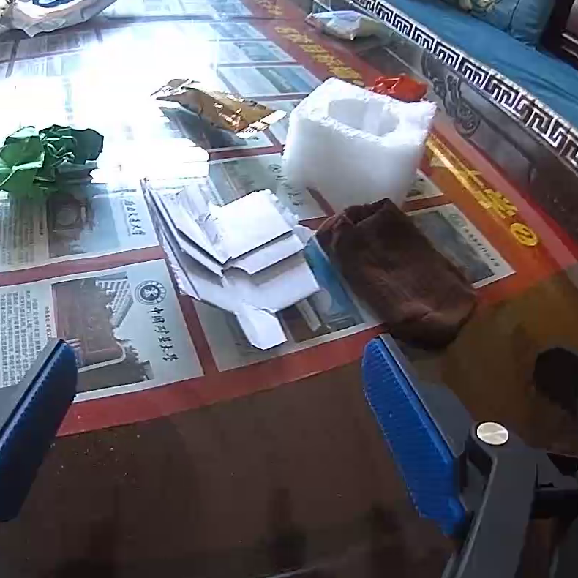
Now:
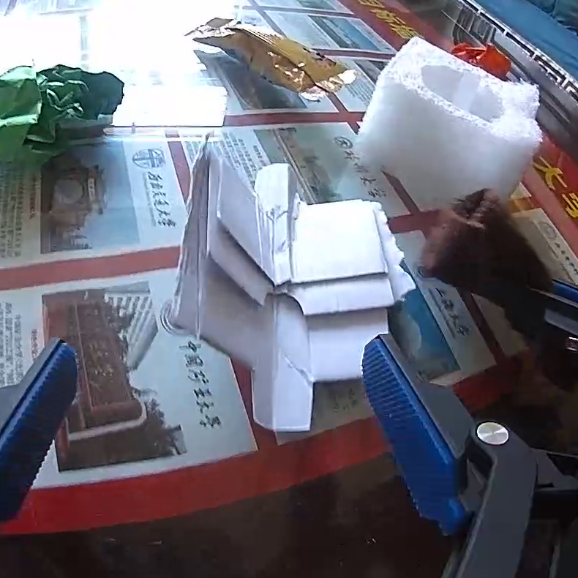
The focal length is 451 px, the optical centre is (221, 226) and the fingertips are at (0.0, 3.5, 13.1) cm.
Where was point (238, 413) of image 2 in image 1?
[189, 351]
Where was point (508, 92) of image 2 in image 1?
[406, 112]
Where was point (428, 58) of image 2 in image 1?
[337, 94]
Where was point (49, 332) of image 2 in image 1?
[57, 307]
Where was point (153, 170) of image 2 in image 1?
[127, 198]
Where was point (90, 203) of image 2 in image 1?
[83, 223]
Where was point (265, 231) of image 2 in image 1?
[205, 230]
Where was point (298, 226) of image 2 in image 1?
[223, 225]
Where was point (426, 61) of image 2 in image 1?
[335, 97]
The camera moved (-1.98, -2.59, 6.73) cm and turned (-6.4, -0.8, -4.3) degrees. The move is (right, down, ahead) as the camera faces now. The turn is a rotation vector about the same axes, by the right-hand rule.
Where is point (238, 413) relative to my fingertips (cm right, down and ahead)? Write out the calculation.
In image 1: (189, 351)
Lens distortion: large, but it has little effect on this depth
With the camera's turn undone = (189, 351) rotated by (6.4, 0.8, 4.3) degrees = (189, 296)
Disparity in y = 296 - 413 = -117 px
Pixels from centre = 296 - 226 = 70 px
Depth = (focal length * move down - pixels from centre * move ahead) / disparity = (451 * (-2.59) - 70 * 6.73) / (-117) = (-1168.09 - 471.1) / (-117) = -1639.19 / (-117) = 14.0 cm
Right of the camera ~ 0.6 cm
Down from the camera ~ 6.2 cm
Offset = (right, down, depth) - fingertips = (0.6, 6.2, 14.0) - (0.0, 3.5, 13.1) = (0.6, 2.7, 0.9) cm
Is that point where the fingertips would close? no
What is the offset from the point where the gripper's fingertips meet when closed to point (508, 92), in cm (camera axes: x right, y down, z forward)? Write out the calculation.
In image 1: (406, 112)
Lens distortion: too large to triangulate
Estimated depth ~ 19.8 cm
Right of the camera ~ 15.4 cm
Down from the camera ~ -7.2 cm
Offset = (right, down, depth) - fingertips = (15.4, -7.2, 19.8) - (0.0, 3.5, 13.1) = (15.4, -10.7, 6.7) cm
Is that point where the fingertips would close? no
